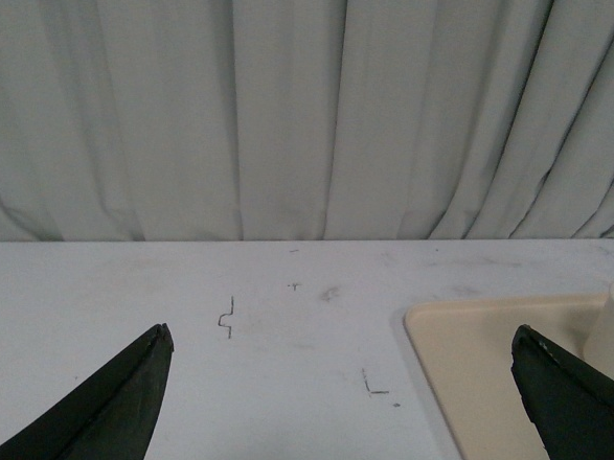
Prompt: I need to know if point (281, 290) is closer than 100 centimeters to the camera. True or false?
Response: true

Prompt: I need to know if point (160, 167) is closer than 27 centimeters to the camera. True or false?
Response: false

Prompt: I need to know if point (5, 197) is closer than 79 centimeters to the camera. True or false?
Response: true

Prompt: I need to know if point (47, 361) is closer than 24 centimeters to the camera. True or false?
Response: false

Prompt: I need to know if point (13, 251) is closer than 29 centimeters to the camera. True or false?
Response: false

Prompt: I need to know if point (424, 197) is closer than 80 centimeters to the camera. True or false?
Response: true

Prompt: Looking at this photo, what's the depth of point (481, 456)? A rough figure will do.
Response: Estimated at 34 centimeters.

